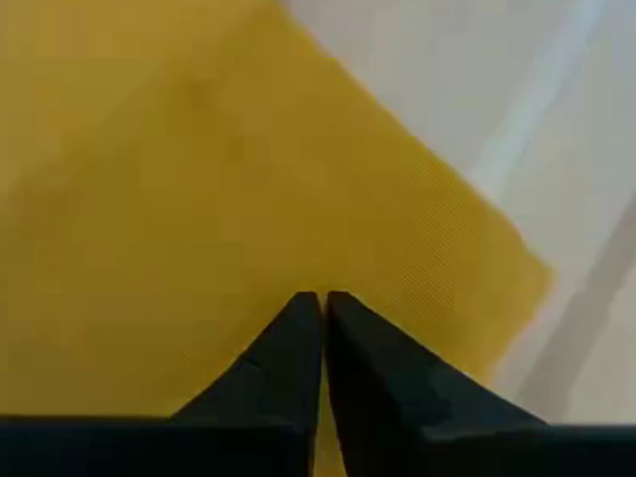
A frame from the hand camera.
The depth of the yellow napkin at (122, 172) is 12.0 centimetres.
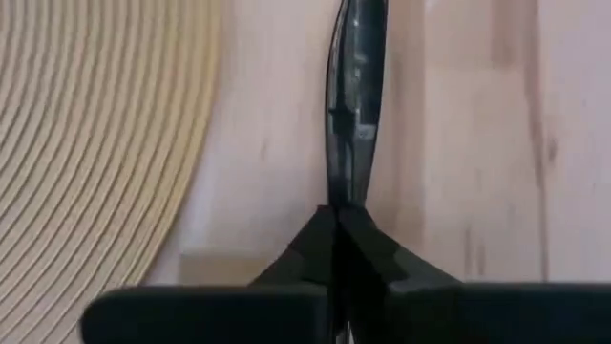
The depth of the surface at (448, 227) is 10.1 centimetres.
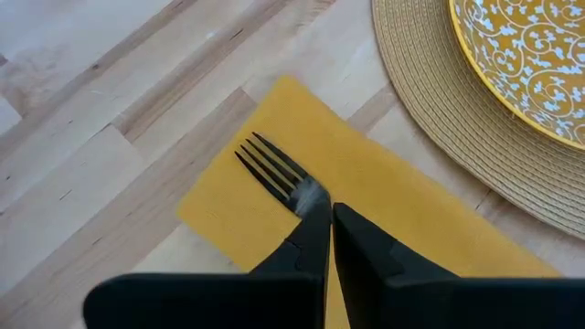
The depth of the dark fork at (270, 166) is 19.0 centimetres.
